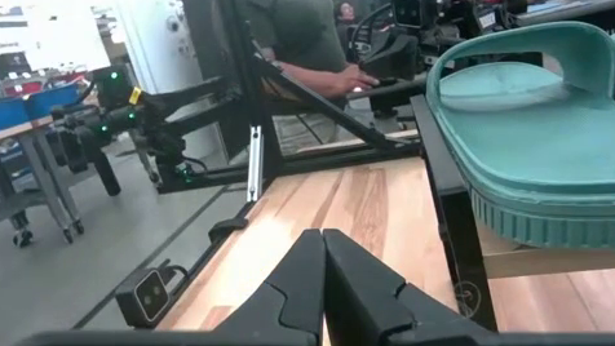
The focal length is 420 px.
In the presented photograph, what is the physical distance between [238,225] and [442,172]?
46.9 cm

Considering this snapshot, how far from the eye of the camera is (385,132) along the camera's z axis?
94.2cm

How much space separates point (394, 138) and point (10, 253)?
356.4cm

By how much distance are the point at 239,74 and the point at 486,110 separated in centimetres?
55.1

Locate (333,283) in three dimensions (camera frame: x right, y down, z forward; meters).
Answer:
(0.005, 0.022, 0.086)

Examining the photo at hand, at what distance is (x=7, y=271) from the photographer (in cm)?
287.7

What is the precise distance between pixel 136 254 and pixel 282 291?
2.87 metres

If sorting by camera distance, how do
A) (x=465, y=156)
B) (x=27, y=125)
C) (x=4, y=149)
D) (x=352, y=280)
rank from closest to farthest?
(x=352, y=280) < (x=465, y=156) < (x=27, y=125) < (x=4, y=149)

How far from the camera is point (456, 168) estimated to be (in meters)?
0.20

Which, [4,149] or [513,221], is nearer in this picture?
[513,221]

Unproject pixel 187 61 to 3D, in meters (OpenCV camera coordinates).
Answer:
(-1.252, -1.169, 4.312)

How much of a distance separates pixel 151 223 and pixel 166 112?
2498mm

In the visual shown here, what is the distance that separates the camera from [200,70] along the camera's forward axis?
392.8 centimetres

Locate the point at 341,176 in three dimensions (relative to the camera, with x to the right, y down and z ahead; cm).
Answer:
(5.9, 0.6, 74.2)

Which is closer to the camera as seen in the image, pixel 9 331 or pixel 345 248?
pixel 345 248

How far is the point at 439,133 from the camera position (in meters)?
0.26

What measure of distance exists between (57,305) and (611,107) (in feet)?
8.78

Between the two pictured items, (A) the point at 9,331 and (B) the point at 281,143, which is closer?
(B) the point at 281,143

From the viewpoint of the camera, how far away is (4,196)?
3.08 m

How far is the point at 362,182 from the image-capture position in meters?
0.69

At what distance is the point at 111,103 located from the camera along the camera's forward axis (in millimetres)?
818

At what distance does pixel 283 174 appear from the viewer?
82.4cm

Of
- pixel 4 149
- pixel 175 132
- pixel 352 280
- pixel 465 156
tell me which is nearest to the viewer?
pixel 352 280
